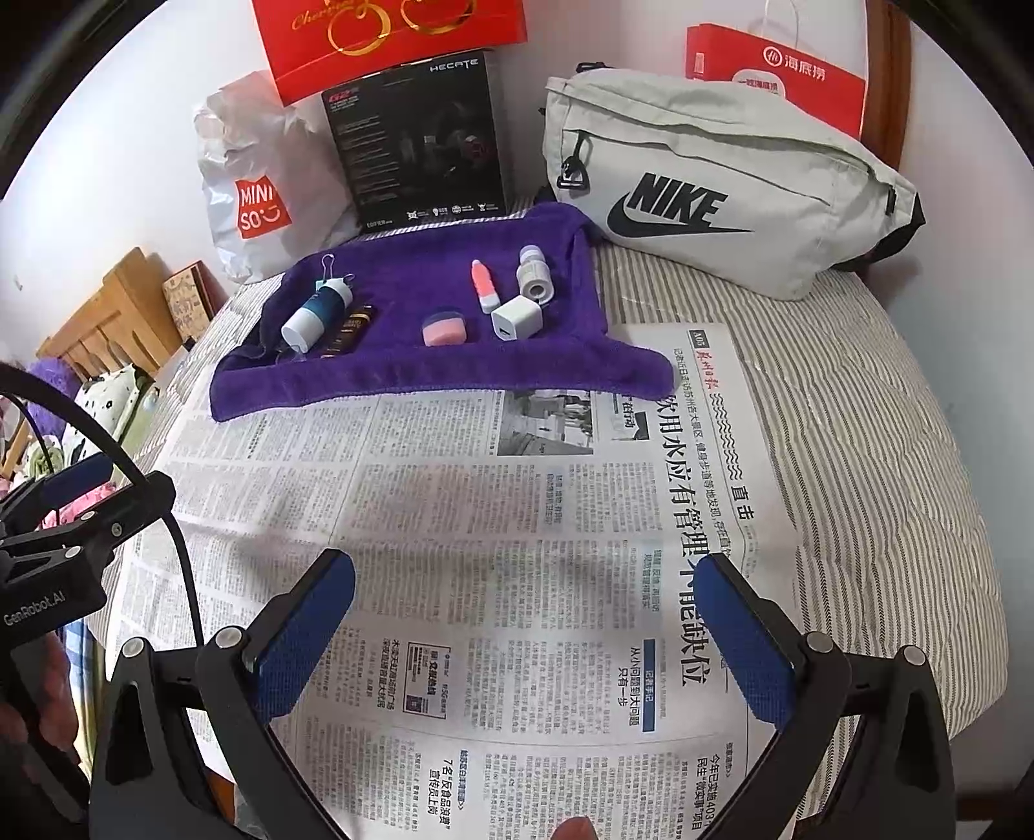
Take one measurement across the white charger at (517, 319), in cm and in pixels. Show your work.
Actual size ≈ 4.0 cm
Endpoints: (495, 333), (540, 306)
Size in the image = √((540 - 495)² + (333 - 306)²) = 52 px
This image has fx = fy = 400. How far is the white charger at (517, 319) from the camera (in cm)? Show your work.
Depth = focal length · actual size / size in the image = 400 · 4.0 / 52 = 30.8 cm
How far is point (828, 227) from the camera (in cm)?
23.8
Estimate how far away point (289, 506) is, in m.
0.239
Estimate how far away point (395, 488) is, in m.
0.242
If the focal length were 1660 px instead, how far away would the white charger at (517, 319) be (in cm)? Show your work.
Depth = focal length · actual size / size in the image = 1660 · 4.0 / 52 = 127.7 cm
